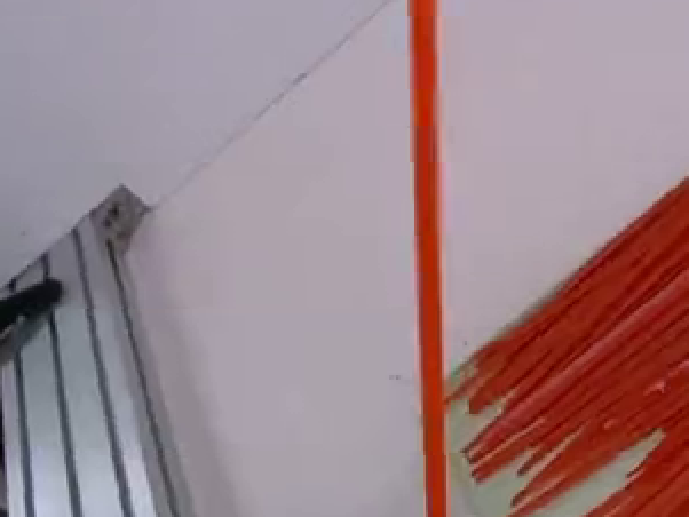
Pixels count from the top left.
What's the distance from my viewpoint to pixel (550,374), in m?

about 0.491 m

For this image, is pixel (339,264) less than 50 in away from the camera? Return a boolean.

true

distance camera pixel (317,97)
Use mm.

about 809 mm

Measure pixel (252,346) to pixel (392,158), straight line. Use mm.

about 176 mm

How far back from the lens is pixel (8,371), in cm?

about 78.1 cm

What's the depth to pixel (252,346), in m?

about 0.666 m

